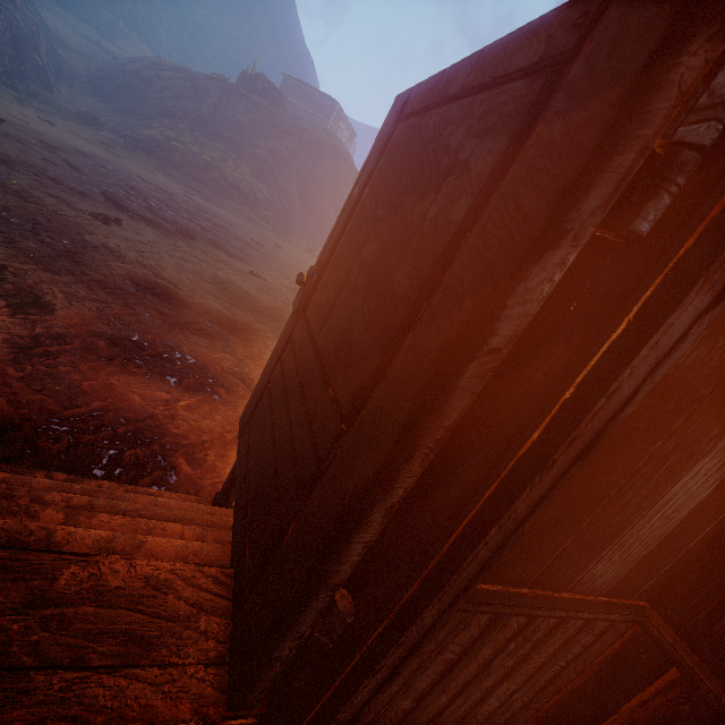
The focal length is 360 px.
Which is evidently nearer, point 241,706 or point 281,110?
point 241,706

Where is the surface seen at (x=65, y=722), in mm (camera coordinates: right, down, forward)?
(-786, 951, 958)

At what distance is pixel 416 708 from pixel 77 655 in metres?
1.05

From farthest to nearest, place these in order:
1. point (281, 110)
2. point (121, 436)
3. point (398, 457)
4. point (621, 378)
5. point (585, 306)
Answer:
point (281, 110) > point (121, 436) > point (398, 457) > point (585, 306) > point (621, 378)

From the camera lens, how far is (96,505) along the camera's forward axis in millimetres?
2020

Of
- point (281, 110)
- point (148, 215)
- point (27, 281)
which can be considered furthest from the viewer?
point (281, 110)

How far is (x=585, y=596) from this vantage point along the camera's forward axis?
1.19 metres

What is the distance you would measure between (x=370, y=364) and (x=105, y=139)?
25.7 m

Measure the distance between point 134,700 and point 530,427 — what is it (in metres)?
1.36

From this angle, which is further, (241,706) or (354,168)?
(354,168)

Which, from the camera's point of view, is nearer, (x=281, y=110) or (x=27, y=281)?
(x=27, y=281)

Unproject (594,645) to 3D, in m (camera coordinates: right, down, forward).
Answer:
(0.84, 1.02, 1.31)

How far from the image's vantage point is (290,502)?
1272 millimetres

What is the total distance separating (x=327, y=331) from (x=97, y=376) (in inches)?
129

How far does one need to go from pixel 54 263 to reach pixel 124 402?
3.25 meters

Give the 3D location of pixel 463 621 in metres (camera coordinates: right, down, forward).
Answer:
(0.27, 0.70, 0.98)

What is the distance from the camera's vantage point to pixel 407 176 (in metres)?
1.39

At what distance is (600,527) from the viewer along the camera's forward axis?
1.02 m

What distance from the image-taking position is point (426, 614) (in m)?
0.81

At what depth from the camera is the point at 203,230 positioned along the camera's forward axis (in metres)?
12.3

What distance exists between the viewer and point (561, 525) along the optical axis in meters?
0.96

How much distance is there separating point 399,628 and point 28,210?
28.9 ft

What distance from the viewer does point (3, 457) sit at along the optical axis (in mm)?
2498
